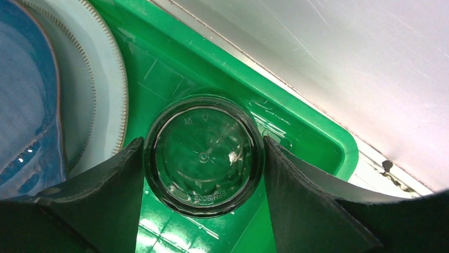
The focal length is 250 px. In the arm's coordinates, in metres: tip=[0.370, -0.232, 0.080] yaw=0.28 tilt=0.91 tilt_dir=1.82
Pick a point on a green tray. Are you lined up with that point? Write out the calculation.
Green tray: at (175, 62)
Going straight down, the gripper lands at: (205, 143)
Gap right in the picture ≈ -0.024 m
Gap up in the picture ≈ 0.062 m
Picture right, in the arm's axes = (cos(yaw), sin(yaw)) = (cos(0.28), sin(0.28)) = (0.961, 0.276)
Picture up, in the arm's axes = (-sin(yaw), cos(yaw)) = (-0.276, 0.961)
Move = gap right × picture right + gap up × picture up = -0.024 × (0.961, 0.276) + 0.062 × (-0.276, 0.961) = (-0.040, 0.053) m
New position = tip + move = (0.370, -0.232) + (-0.040, 0.053) = (0.330, -0.179) m
Distance to move = √((-0.040)² + 0.053²) = 0.066 m
Lined up (within 0.02 m)? 0.066 ≥ 0.02, so no
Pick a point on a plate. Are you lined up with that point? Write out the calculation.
Plate: at (94, 77)
Going straight down, the gripper lands at: (205, 143)
Gap right in the picture ≈ -0.083 m
Gap up in the picture ≈ 0.046 m
Picture right, in the arm's axes = (cos(yaw), sin(yaw)) = (cos(0.28), sin(0.28)) = (0.961, 0.276)
Picture up, in the arm's axes = (-sin(yaw), cos(yaw)) = (-0.276, 0.961)
Move = gap right × picture right + gap up × picture up = -0.083 × (0.961, 0.276) + 0.046 × (-0.276, 0.961) = (-0.092, 0.021) m
New position = tip + move = (0.370, -0.232) + (-0.092, 0.021) = (0.278, -0.211) m
Distance to move = √((-0.092)² + 0.021²) = 0.094 m
Lined up (within 0.02 m)? 0.094 ≥ 0.02, so no
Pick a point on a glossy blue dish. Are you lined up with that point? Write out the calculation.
Glossy blue dish: at (13, 148)
Going straight down, the gripper lands at: (205, 143)
Gap right in the picture ≈ -0.135 m
Gap up in the picture ≈ -0.006 m
Picture right, in the arm's axes = (cos(yaw), sin(yaw)) = (cos(0.28), sin(0.28)) = (0.961, 0.276)
Picture up, in the arm's axes = (-sin(yaw), cos(yaw)) = (-0.276, 0.961)
Move = gap right × picture right + gap up × picture up = -0.135 × (0.961, 0.276) + (-0.006) × (-0.276, 0.961) = (-0.128, -0.043) m
New position = tip + move = (0.370, -0.232) + (-0.128, -0.043) = (0.242, -0.275) m
Distance to move = √((-0.128)² + (-0.043)²) = 0.135 m
Lined up (within 0.02 m)? 0.135 ≥ 0.02, so no
